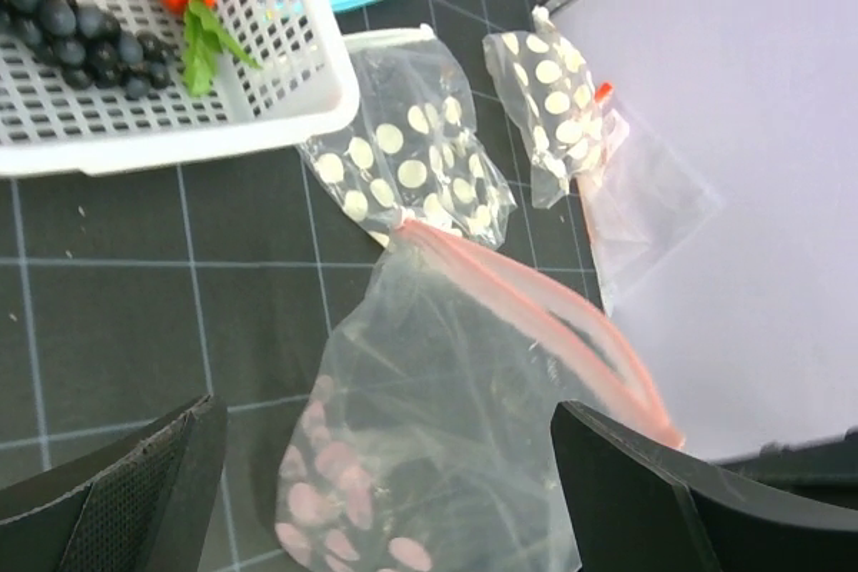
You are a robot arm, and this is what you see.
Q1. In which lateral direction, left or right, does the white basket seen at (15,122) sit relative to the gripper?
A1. Left

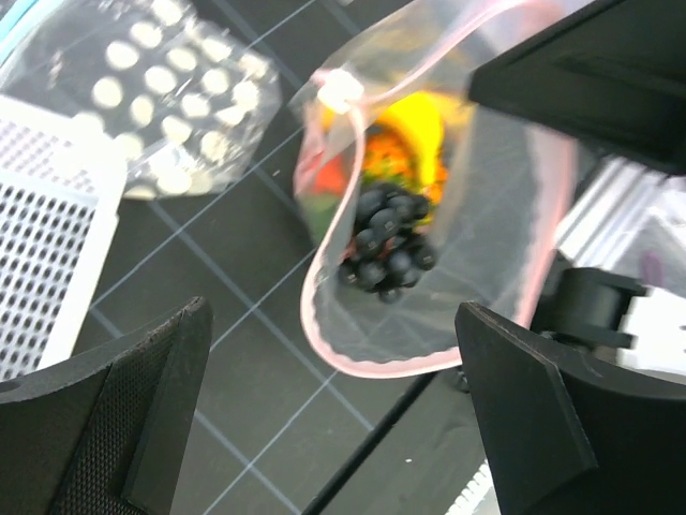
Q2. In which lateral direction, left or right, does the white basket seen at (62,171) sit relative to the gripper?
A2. Left

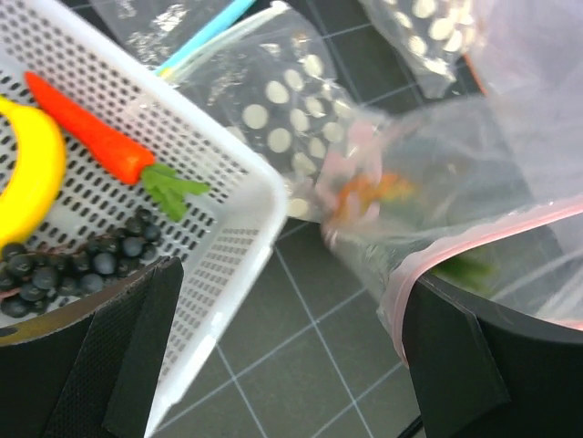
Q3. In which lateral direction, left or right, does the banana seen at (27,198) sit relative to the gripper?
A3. Left

